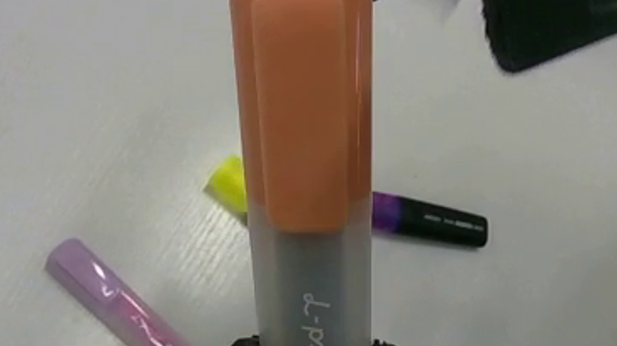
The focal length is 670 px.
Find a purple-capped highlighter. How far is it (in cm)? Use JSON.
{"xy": [73, 265], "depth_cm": 38.5}
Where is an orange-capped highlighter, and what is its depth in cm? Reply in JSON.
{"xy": [299, 5], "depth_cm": 10.1}
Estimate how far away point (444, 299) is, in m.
0.471
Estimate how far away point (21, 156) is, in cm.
39.7
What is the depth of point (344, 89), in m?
0.107
